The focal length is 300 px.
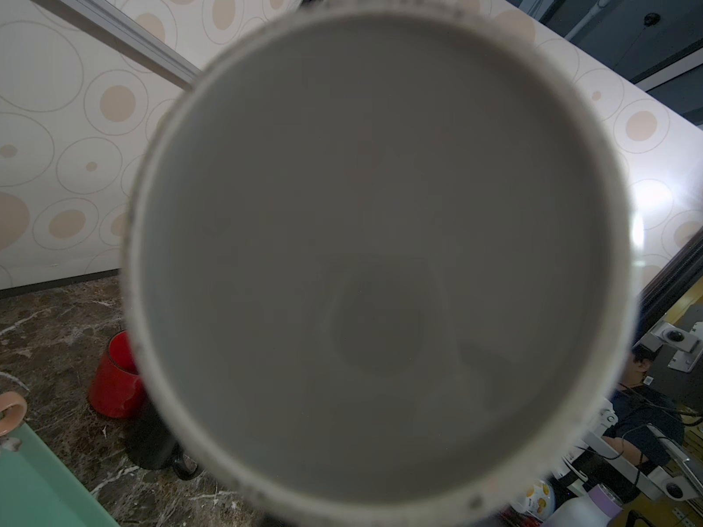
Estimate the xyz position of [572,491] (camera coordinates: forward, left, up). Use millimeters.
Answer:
(743, -541, -523)

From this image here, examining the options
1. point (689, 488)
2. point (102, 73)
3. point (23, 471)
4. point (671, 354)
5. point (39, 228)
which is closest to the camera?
point (23, 471)

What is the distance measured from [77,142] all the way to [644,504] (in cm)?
130.3

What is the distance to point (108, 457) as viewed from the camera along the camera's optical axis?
35.9cm

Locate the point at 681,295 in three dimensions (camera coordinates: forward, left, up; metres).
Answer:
(0.676, -0.723, -0.066)

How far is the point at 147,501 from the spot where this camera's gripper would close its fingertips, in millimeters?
417

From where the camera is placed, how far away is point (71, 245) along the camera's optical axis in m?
0.536

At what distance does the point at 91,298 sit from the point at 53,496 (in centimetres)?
33.2

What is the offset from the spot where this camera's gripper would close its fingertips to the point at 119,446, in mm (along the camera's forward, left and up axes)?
(281, 301, -175)

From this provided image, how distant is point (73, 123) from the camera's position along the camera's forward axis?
42.6 centimetres

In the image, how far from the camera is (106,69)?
422 mm

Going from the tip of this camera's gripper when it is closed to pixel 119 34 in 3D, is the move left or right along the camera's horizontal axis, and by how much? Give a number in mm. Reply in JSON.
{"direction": "left", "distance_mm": 305}

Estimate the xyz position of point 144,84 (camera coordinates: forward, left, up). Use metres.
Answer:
(0.484, 0.349, 0.283)

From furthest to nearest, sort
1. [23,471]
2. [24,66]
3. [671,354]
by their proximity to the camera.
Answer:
[671,354] > [24,66] > [23,471]

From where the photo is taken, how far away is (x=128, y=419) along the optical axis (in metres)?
0.408

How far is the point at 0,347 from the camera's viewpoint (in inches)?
14.92

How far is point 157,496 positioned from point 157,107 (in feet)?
1.897

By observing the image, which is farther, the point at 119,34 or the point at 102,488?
the point at 119,34

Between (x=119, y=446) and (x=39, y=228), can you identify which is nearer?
(x=119, y=446)

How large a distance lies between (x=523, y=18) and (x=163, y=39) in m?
0.705

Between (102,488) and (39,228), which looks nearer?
(102,488)

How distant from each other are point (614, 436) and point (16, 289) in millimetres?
1355

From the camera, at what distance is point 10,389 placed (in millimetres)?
351

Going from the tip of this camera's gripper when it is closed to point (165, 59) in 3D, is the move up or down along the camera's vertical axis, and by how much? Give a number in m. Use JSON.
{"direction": "up", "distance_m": 0.353}

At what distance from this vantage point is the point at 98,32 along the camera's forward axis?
1.271 ft

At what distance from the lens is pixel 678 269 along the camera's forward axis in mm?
677

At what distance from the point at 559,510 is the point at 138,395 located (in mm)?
877
